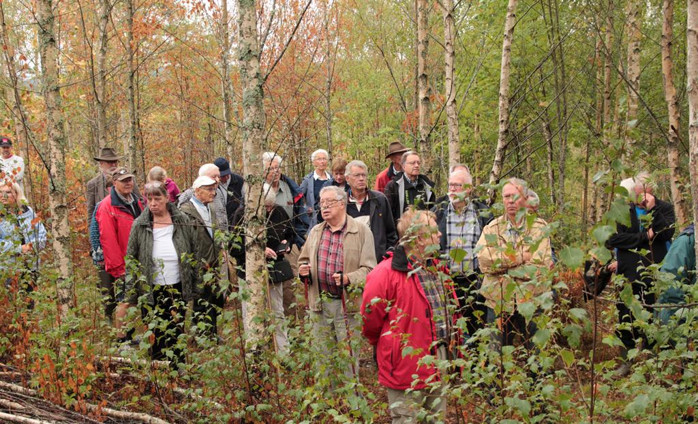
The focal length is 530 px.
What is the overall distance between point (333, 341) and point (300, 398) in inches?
28.3

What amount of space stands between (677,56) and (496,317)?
42.2 ft

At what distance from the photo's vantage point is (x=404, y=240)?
3.01 m

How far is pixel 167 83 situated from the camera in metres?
15.8

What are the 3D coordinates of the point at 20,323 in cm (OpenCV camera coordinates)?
(-292, 99, 468)

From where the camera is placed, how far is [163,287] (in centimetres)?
520

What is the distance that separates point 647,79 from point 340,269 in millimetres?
13689

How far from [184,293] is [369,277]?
2457 mm

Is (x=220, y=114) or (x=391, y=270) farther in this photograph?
(x=220, y=114)

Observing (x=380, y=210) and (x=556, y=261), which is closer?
(x=556, y=261)

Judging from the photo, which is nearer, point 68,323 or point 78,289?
point 68,323

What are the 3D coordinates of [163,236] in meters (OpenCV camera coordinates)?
(-1.84, 0.25, 5.21)

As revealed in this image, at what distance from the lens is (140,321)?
4281mm

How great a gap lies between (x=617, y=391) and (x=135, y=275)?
395 centimetres

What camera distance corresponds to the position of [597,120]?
1138 cm

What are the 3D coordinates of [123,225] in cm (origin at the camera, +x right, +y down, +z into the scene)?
(-247, 15, 578)

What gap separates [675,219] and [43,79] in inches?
259

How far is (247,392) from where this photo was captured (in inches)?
151

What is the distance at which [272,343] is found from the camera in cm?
421

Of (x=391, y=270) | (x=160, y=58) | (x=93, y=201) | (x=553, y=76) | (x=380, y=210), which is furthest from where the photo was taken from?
(x=160, y=58)

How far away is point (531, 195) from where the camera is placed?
150 inches

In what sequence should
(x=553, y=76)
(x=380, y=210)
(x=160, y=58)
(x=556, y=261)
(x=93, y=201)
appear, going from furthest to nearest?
(x=160, y=58), (x=553, y=76), (x=93, y=201), (x=380, y=210), (x=556, y=261)

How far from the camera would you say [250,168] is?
415 cm
